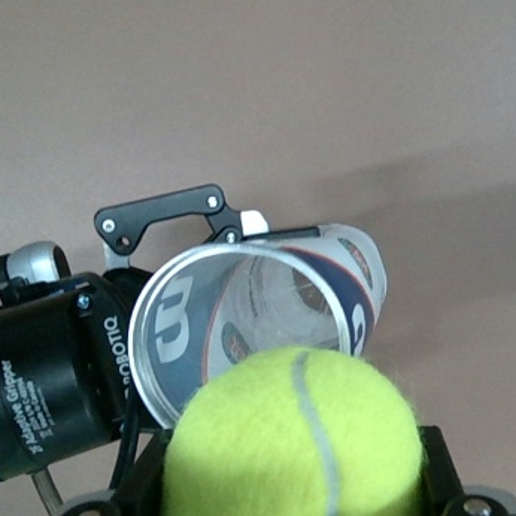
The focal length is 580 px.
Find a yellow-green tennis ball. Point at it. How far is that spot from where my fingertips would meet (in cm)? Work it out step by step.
Where the fingertips would meet: pixel (298, 451), depth ≈ 16.4 cm
Yellow-green tennis ball: pixel (297, 470), depth ≈ 12.2 cm
Ahead = object depth - fingertip depth = 12.2 - 16.4 = -4.2 cm
Right of the fingertips ≈ 0.3 cm
Down from the fingertips ≈ -1.1 cm
Distance = sqrt(ahead^2 + right^2 + down^2) = sqrt((-4.2)^2 + 0.3^2 + (-1.1)^2) = 4.4 cm
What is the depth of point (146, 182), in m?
0.442
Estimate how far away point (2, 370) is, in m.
0.216
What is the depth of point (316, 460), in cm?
12.3
